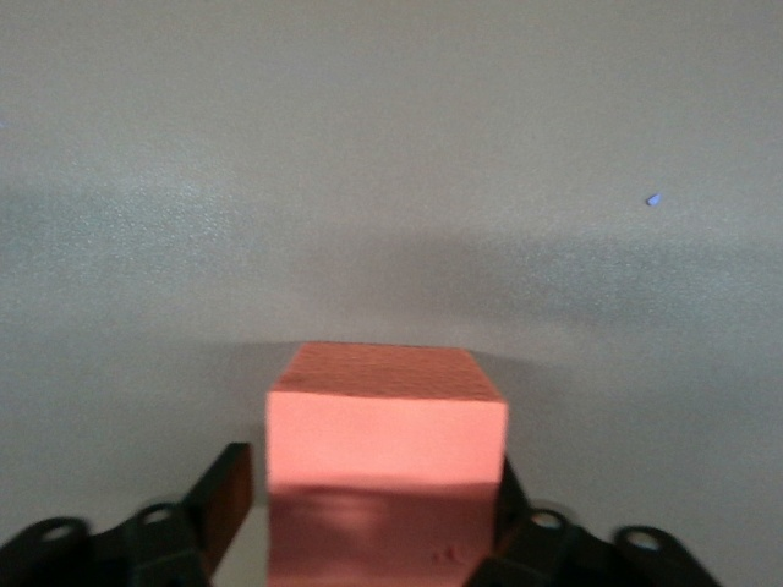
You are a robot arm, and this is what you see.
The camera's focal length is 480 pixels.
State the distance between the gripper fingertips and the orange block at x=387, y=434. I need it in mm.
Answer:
54
